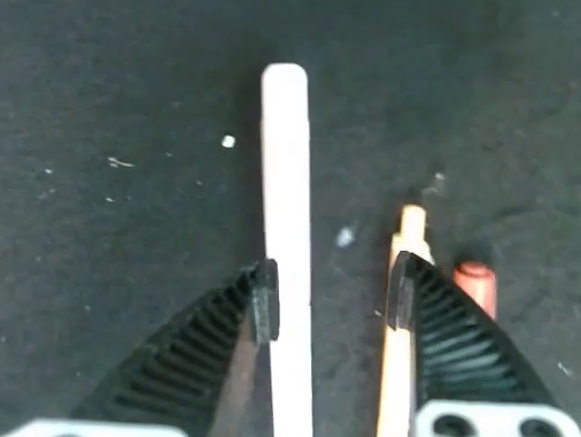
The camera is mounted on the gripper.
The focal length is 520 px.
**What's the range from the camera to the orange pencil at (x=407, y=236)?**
17 cm

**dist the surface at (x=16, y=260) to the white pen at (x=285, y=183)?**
8 cm

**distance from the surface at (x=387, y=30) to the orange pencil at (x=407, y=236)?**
7 cm

